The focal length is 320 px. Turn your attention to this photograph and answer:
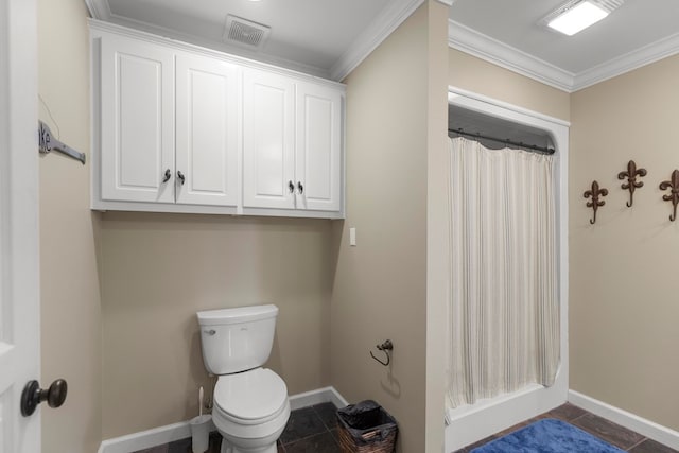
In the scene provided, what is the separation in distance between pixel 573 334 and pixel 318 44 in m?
2.81

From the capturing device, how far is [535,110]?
2.30 metres

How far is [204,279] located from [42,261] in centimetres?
103

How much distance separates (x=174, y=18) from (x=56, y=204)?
1.29 metres

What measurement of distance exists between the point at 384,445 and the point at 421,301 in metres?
0.79

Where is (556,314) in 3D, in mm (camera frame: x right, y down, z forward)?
(1633, 663, 2430)

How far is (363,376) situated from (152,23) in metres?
2.48

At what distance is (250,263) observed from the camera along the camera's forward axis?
222cm

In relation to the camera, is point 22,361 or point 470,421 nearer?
point 22,361

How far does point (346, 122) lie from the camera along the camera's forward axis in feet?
7.41

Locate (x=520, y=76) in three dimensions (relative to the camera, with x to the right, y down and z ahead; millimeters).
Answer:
(1249, -1033, 2229)

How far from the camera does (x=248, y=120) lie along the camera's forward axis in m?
1.96

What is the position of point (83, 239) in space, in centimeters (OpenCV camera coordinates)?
(-120, 6, 151)

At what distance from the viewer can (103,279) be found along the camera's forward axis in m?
1.85

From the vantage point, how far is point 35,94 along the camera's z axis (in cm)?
77

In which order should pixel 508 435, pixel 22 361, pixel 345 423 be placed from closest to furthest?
pixel 22 361 < pixel 345 423 < pixel 508 435

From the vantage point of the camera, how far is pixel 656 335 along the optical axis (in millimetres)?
2035

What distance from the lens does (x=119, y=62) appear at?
166 cm

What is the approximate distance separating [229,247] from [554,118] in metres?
2.53

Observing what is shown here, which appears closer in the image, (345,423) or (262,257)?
(345,423)

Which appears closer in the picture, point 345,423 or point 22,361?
point 22,361

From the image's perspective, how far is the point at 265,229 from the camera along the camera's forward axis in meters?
2.27

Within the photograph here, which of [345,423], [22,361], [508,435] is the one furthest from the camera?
[508,435]
